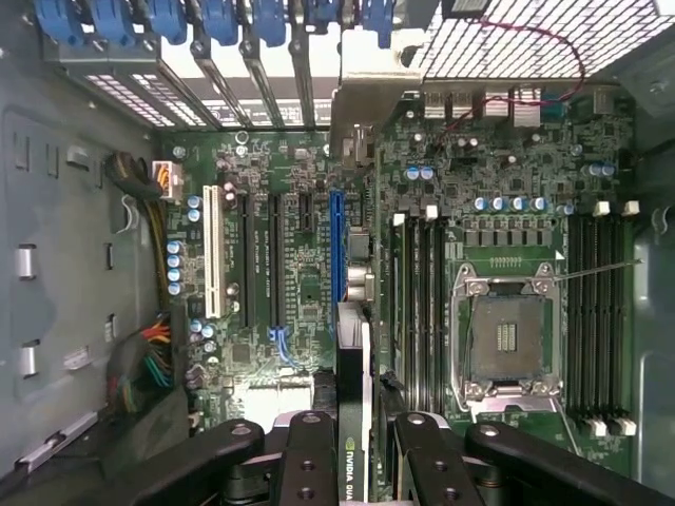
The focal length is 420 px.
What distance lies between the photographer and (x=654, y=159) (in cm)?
26.6

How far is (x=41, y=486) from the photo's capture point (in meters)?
0.15

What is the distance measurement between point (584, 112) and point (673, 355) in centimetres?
16.6

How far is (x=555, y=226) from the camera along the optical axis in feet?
0.93

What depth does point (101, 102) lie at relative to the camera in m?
0.21

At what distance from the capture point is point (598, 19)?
165mm

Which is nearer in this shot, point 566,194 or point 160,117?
point 160,117

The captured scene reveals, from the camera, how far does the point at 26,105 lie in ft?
0.53

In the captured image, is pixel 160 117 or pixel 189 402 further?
pixel 189 402

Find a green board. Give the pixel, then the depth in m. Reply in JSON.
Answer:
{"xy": [506, 211], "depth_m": 0.283}

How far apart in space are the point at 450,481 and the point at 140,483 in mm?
59

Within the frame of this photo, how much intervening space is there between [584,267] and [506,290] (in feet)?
0.18

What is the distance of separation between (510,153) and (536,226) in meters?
0.05

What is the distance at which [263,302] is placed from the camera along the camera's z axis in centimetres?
28.0

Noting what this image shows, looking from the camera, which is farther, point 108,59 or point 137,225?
point 137,225

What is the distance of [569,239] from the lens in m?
0.28

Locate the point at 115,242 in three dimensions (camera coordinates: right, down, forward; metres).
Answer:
(-0.122, -0.008, 0.228)

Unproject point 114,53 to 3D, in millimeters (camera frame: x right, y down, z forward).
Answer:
(-91, -84, 169)
